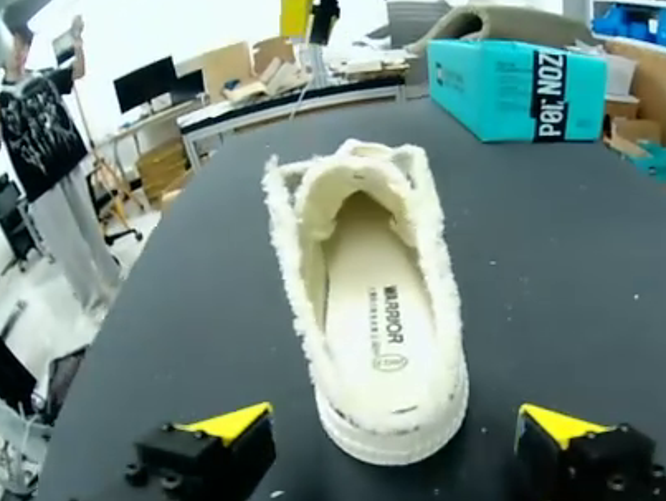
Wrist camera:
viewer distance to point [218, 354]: 0.2 m
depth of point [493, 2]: 2.5 m
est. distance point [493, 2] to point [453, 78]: 3.2 m
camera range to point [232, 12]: 2.5 m
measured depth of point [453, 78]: 0.5 m
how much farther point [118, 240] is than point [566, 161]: 2.0 m
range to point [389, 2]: 2.5 m
